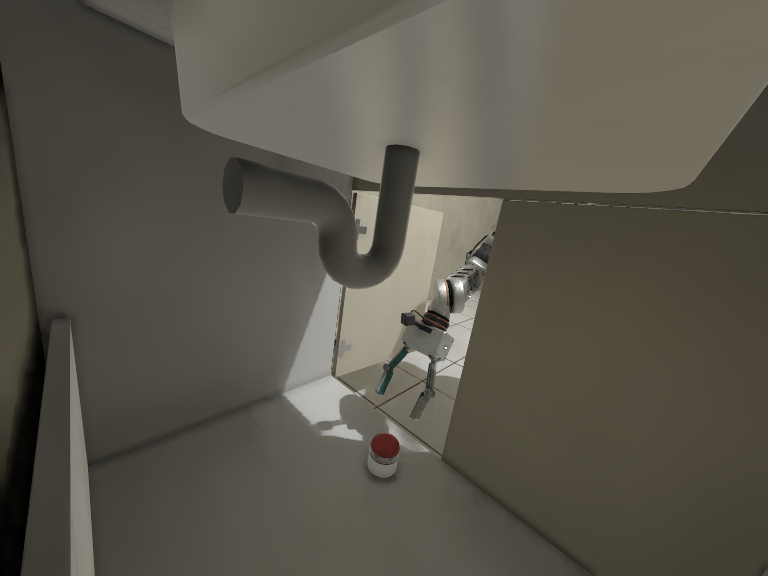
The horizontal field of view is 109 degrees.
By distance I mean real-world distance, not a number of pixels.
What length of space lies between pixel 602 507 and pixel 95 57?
986mm

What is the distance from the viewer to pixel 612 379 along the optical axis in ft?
1.332

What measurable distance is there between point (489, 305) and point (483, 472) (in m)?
0.341

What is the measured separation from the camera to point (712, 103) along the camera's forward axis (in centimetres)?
12.5

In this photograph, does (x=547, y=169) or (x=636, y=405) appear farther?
(x=636, y=405)

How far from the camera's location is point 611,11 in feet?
0.283

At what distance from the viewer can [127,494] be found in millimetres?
453

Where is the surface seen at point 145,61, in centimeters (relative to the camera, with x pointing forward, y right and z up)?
(41.1, -35.7, 33.9)

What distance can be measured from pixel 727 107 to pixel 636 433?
0.443m

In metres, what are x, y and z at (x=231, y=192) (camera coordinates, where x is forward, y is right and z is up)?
(0.178, -0.099, 0.062)

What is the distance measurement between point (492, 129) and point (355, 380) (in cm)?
111.3

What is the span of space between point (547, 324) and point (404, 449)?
0.420m

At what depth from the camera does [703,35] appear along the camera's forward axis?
0.090 meters

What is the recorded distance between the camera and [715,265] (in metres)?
0.332

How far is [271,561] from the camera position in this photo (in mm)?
395

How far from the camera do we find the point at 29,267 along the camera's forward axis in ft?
1.277

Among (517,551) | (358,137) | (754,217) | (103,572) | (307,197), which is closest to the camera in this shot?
(307,197)

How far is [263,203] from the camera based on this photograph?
179mm

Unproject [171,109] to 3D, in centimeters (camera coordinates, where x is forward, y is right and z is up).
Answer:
(44.5, -34.5, 29.0)

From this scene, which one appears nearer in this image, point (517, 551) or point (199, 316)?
point (517, 551)

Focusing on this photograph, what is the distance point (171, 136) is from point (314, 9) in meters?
0.473

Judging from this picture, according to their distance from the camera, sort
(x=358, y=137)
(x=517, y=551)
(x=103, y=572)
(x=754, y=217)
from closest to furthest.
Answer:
(x=358, y=137)
(x=754, y=217)
(x=103, y=572)
(x=517, y=551)

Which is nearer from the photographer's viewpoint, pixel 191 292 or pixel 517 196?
pixel 517 196
